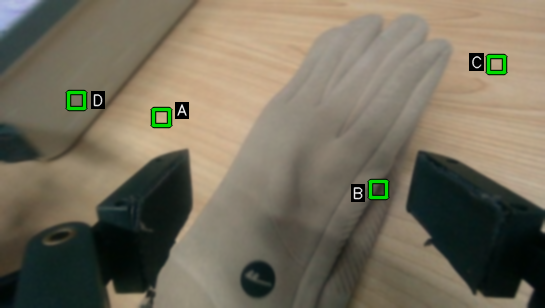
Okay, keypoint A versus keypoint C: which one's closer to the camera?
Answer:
keypoint C
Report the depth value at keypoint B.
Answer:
15.4 centimetres
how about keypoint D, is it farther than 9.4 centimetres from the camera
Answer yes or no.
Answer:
yes
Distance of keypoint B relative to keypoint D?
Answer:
24.4 centimetres
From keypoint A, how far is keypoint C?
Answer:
24.4 centimetres
